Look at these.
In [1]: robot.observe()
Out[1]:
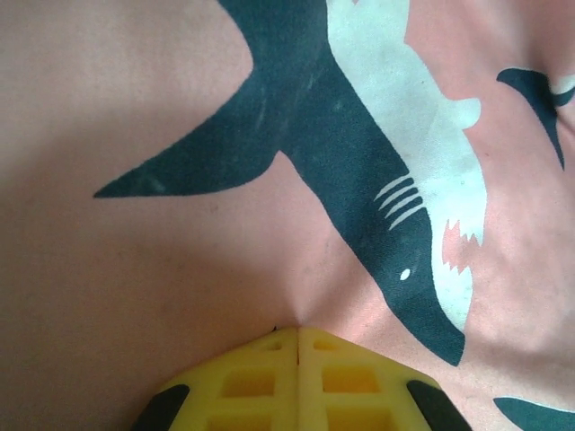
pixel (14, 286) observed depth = 6 cm
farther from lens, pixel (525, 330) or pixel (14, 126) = Pixel (525, 330)
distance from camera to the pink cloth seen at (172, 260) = 8 cm
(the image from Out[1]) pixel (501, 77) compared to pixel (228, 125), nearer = Pixel (228, 125)
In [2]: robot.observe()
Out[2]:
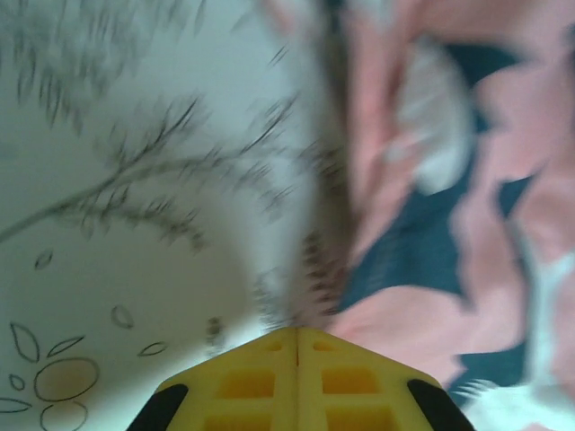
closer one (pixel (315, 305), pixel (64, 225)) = Pixel (64, 225)
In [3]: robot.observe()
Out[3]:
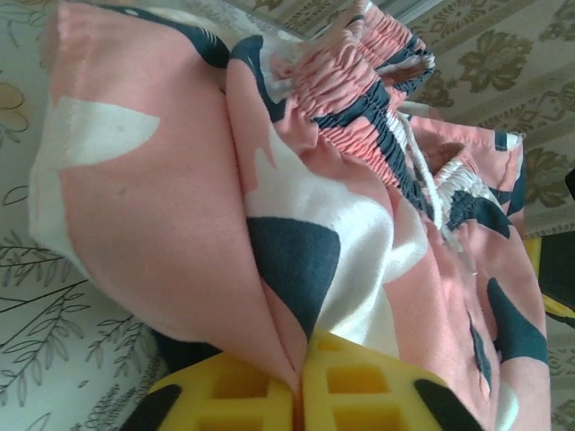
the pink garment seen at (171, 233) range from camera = 7 cm
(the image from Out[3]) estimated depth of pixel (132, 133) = 8 cm
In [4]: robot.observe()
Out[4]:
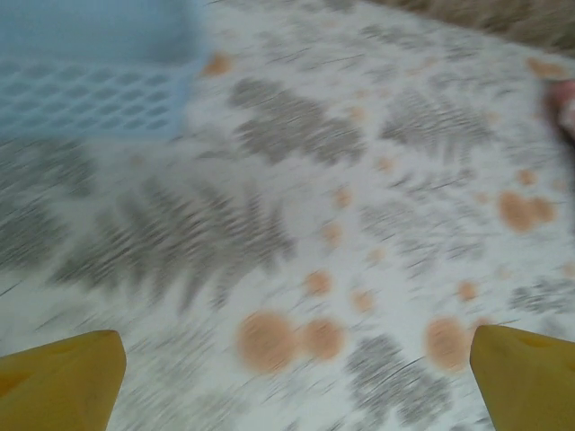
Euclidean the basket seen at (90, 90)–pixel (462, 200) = 32 cm
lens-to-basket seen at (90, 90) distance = 21 cm
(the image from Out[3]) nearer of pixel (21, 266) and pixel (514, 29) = Pixel (21, 266)
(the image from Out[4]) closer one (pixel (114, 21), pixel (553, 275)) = Pixel (114, 21)
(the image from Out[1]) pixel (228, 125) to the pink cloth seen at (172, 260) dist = 3 cm
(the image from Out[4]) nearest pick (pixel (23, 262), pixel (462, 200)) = Pixel (23, 262)
